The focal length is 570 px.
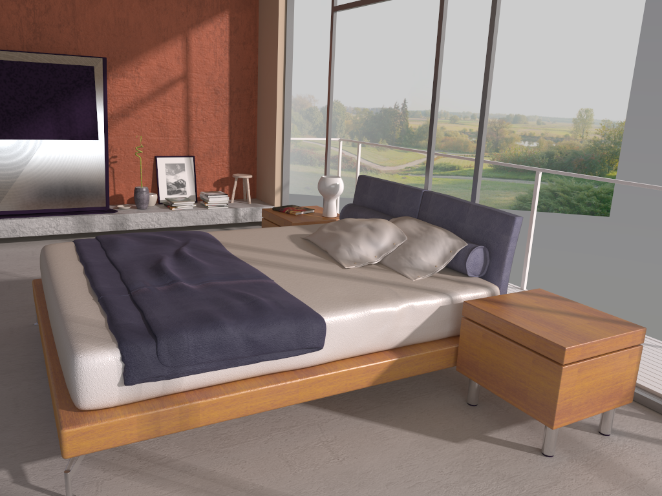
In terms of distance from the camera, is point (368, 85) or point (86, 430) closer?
point (86, 430)

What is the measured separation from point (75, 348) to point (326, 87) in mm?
21968

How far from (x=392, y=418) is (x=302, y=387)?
0.56 m

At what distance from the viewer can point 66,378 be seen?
7.35 ft

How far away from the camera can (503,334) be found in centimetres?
270

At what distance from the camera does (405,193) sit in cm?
409

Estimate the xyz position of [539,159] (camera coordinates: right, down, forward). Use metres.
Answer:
(8.10, -3.43, 22.28)

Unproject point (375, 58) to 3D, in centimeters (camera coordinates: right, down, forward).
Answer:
(176, -743, 2246)

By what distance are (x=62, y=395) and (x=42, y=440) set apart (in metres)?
0.38

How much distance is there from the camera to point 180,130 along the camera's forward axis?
6.71 m

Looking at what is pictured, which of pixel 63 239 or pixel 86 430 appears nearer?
pixel 86 430

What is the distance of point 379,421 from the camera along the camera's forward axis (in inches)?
111

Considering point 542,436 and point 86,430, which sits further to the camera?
point 542,436

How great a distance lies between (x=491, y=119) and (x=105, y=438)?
22.0 meters

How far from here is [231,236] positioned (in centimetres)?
403

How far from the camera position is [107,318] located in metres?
2.47

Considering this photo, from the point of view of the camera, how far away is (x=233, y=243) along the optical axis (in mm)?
3849

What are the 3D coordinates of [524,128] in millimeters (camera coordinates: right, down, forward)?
(7466, -4599, 22105)

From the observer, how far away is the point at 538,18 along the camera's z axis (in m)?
21.1

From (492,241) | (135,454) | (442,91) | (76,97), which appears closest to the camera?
(135,454)

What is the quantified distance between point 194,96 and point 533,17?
60.2 feet

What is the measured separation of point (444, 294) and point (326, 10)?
21.6 metres

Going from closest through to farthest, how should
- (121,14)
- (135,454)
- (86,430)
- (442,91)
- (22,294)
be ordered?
(86,430) < (135,454) < (22,294) < (121,14) < (442,91)
